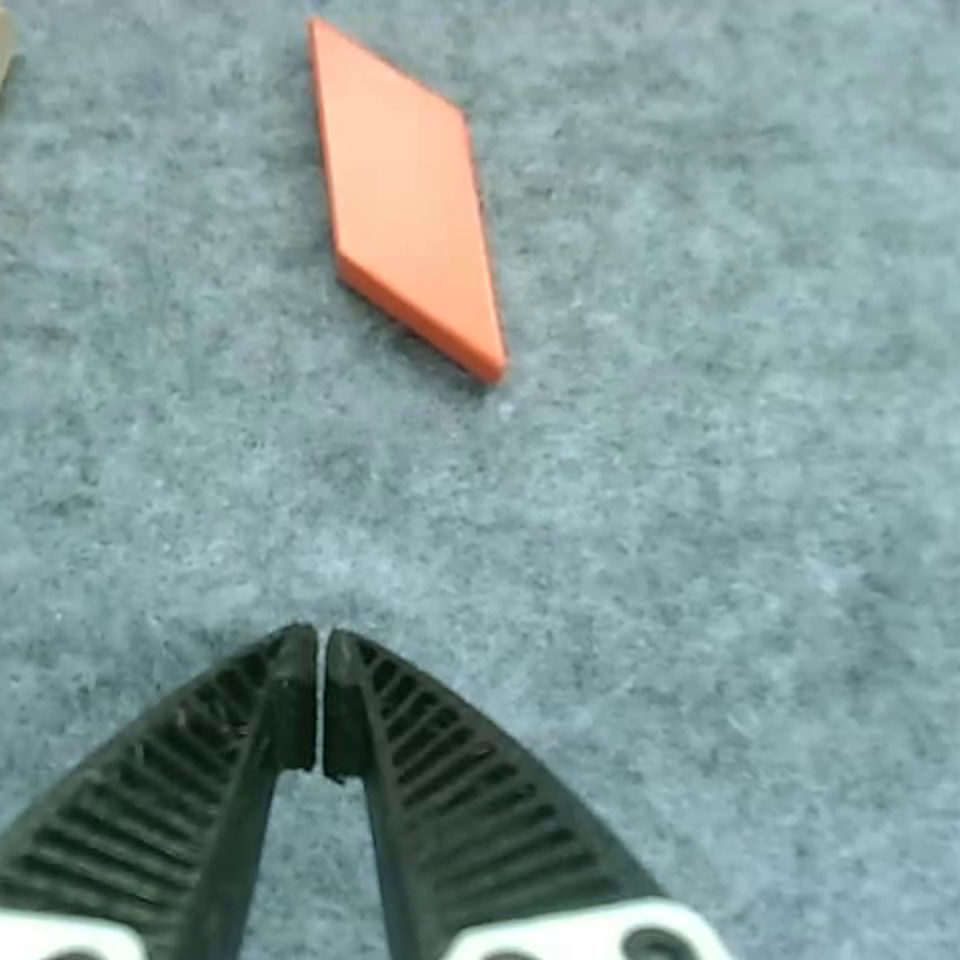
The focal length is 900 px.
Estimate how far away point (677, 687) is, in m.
0.141
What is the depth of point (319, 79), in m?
0.161
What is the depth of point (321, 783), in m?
0.139
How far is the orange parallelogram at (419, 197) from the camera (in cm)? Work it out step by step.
Physical span ≈ 2.5 cm
Opposite edges: (332, 212), (476, 188)
Span in the image = √((476 - 332)² + (212 - 188)²) = 146 px
Depth = focal length × physical span / span in the image = 900 × 2.5 / 146 = 15.4 cm
